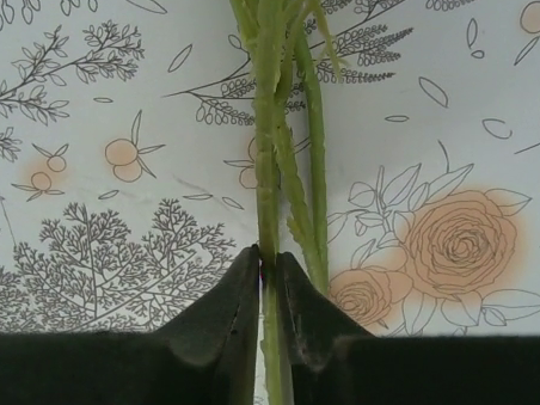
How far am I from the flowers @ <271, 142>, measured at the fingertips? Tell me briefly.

The gap between the jaw tips and the flowers @ <271, 142> is about 3.7 cm.

